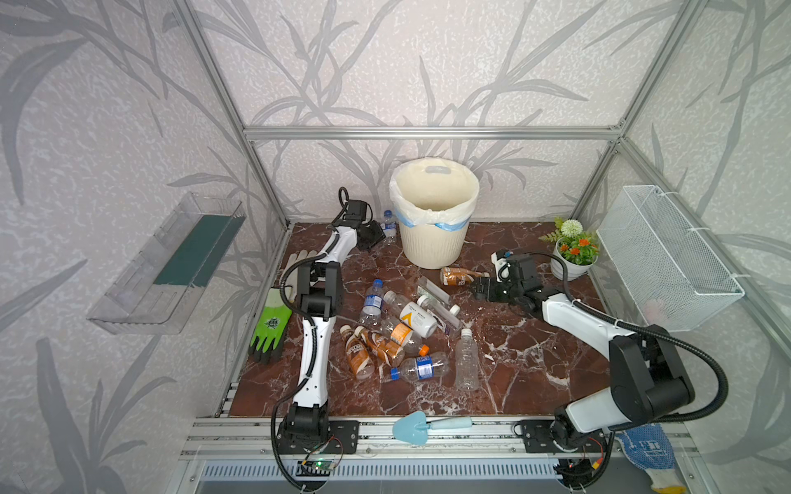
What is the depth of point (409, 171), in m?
1.007
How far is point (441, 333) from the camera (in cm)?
93.2
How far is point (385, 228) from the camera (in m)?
1.163
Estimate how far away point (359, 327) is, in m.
0.916
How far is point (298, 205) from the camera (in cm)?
122.2
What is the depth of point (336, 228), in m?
0.835
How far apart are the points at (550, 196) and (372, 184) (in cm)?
70.6
